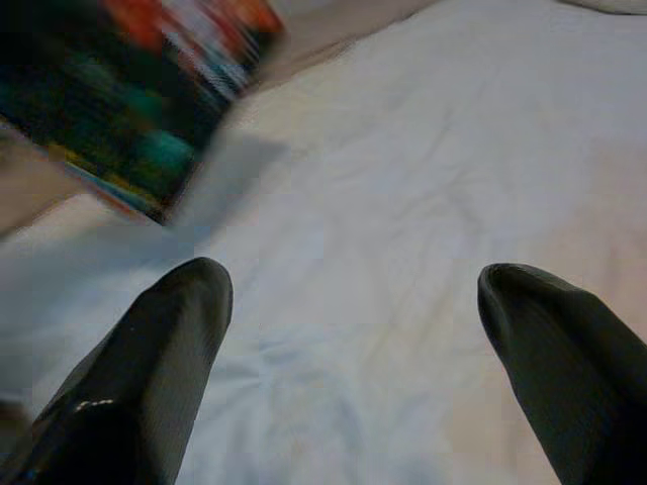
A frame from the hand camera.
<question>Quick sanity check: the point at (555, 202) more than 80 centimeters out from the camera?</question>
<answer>Nope</answer>
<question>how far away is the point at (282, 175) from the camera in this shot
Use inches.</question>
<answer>About 15.4 inches</answer>
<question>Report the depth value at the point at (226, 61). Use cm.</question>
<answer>About 35.1 centimeters</answer>
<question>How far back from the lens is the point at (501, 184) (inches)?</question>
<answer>About 14.8 inches</answer>
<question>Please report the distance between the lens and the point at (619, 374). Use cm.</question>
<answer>About 6.0 centimeters</answer>
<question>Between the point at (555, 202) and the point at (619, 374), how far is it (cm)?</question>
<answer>About 34.1 centimeters</answer>
